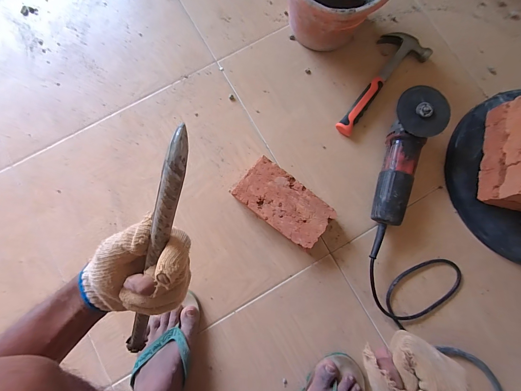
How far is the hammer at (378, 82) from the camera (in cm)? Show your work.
Edges: (335, 127), (419, 44)
Real span across the line of sight ≈ 25.8 cm
Span in the image = √((419 - 335)² + (127 - 44)²) = 118 px
Focal length ≈ 260 px
Depth = focal length · real span / span in the image = 260 · 25.8 / 118 = 56.8 cm
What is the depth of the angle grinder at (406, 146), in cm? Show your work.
Edges: (430, 86), (388, 225)
Real span across the line of sight ≈ 28.2 cm
Span in the image = √((430 - 388)² + (225 - 86)²) = 145 px
Depth = focal length · real span / span in the image = 260 · 28.2 / 145 = 50.6 cm
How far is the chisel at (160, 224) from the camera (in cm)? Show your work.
Edges: (183, 122), (136, 352)
Real span across the line of sight ≈ 22.8 cm
Span in the image = √((183 - 136)² + (352 - 122)²) = 235 px
Depth = focal length · real span / span in the image = 260 · 22.8 / 235 = 25.2 cm
